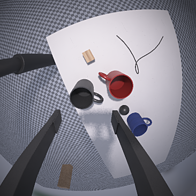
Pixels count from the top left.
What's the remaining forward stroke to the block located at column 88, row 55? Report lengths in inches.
8.8in
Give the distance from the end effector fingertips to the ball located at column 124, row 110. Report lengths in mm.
278mm
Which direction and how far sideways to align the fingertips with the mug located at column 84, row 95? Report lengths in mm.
left by 16mm
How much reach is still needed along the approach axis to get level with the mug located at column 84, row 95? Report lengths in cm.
25.2cm
